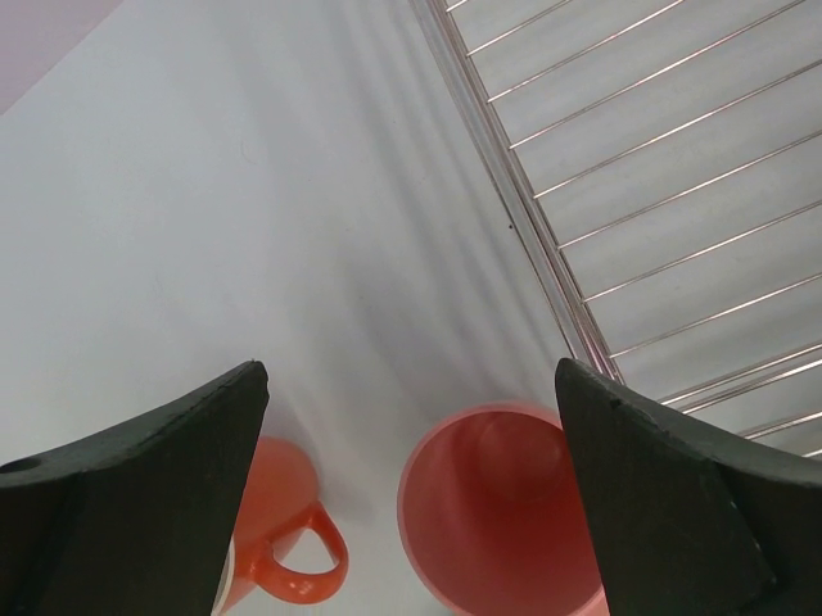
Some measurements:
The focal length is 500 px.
<question>If the cup at (495,515) had been mistakenly moved to exactly where the orange mug at (276,531) is, which way would it need to go back in the image, right or left?
[A] left
[B] right</question>
<answer>[B]</answer>
<question>Does moving the orange mug at (276,531) to the image centre require increasing its x-coordinate?
[A] no
[B] yes</question>
<answer>[B]</answer>
